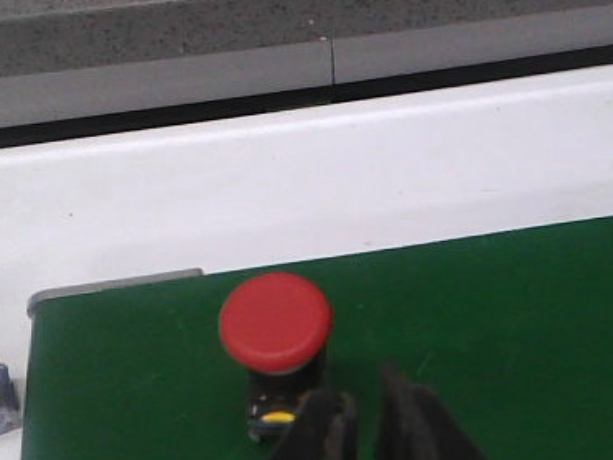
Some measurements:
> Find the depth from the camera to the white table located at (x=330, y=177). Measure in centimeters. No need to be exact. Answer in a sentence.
The z-distance from the camera to the white table located at (x=330, y=177) is 50 centimeters.
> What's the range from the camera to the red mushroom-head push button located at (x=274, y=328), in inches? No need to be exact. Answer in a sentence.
From the viewpoint of this photo, the red mushroom-head push button located at (x=274, y=328) is 11 inches away.
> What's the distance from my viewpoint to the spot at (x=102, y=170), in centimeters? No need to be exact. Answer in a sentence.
Seen from the camera, the spot at (x=102, y=170) lies at a depth of 51 centimeters.
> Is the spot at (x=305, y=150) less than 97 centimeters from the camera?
Yes.
